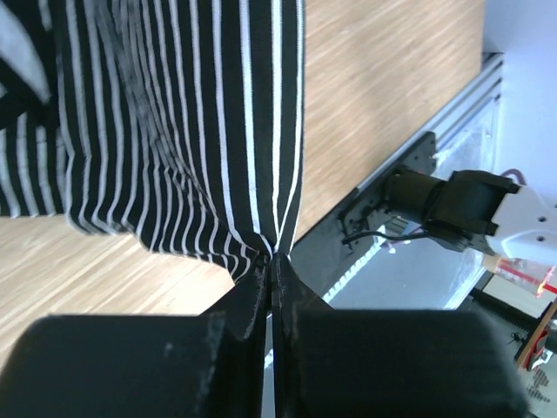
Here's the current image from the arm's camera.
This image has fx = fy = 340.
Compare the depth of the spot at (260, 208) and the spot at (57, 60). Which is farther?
the spot at (57, 60)
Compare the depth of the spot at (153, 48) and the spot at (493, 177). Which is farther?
the spot at (493, 177)
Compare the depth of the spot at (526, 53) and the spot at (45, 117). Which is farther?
the spot at (526, 53)
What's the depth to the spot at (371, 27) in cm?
34.3 cm
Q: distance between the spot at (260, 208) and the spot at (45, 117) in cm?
14.5 cm
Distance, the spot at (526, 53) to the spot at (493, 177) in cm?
31.9 cm
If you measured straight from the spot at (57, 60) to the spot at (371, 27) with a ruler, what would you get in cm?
28.7 cm
